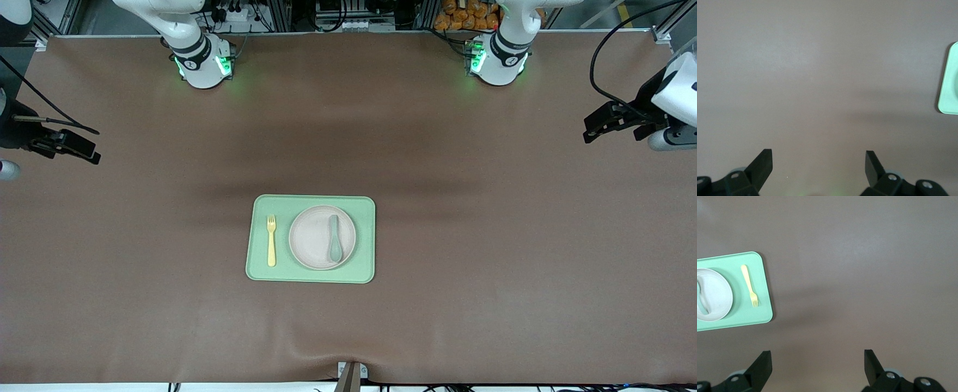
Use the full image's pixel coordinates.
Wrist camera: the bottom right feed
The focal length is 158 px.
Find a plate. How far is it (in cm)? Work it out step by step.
Pixel: (715, 298)
Edges: (715, 271), (715, 320)
Size in pixels = 320 - 271 = 49 px
Actual size ≈ 18.7 cm
Depth = focal length × actual size / size in pixels = 158 × 18.7 / 49 = 60.3 cm
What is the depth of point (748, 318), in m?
0.60
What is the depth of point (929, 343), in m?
0.60
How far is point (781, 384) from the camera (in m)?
0.65
